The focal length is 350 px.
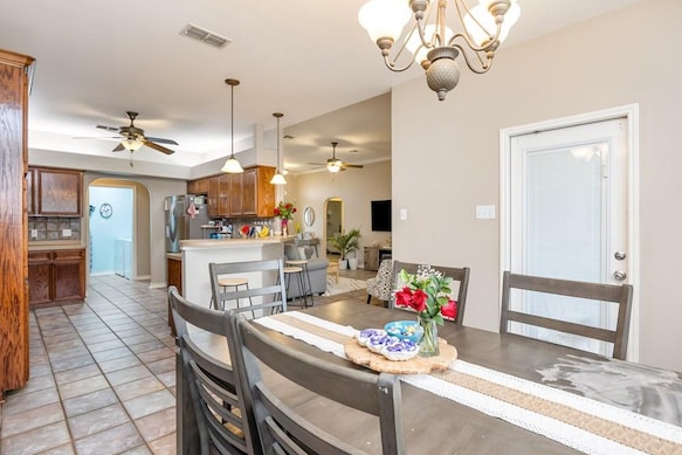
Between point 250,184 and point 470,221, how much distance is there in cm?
376

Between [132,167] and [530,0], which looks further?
[132,167]

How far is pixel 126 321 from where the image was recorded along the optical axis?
454 centimetres

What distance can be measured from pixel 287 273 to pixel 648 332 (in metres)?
4.07

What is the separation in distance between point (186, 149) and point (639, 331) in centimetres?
744

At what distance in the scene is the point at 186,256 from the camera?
146 inches

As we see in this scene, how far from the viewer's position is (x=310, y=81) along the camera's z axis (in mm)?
3697

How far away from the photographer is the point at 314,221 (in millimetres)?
10809

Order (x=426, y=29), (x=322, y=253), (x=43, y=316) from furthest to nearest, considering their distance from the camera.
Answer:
(x=322, y=253)
(x=43, y=316)
(x=426, y=29)

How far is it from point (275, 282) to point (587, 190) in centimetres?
359

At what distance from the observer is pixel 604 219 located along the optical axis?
2542 millimetres

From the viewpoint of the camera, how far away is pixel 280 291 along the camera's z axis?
2.17 metres

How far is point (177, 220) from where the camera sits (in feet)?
22.1

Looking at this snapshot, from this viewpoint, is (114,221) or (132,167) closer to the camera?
(132,167)

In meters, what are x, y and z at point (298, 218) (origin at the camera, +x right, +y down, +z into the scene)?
(-1.35, -0.30, 11.31)

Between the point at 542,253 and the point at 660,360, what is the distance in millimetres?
964

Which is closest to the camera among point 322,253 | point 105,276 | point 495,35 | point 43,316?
point 495,35

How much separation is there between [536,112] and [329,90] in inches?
83.4

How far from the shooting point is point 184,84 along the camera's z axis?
379 centimetres

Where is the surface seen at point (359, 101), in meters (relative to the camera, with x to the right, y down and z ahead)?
(0.22, -1.53, 4.31)

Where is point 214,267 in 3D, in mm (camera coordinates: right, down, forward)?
(-712, 224, 1991)

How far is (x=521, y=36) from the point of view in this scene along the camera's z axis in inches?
110
